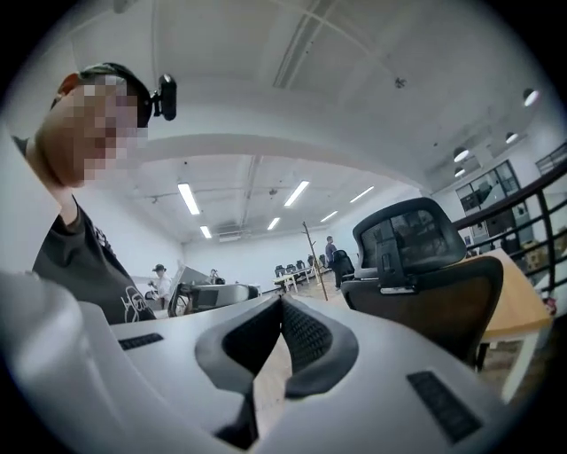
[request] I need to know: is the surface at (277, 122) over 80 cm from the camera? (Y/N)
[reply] Y
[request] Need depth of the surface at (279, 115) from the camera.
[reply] 106.6 cm
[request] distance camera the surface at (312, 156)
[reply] 134.7 cm
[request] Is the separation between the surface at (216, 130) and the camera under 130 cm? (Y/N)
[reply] Y
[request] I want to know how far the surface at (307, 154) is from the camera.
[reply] 130.4 cm
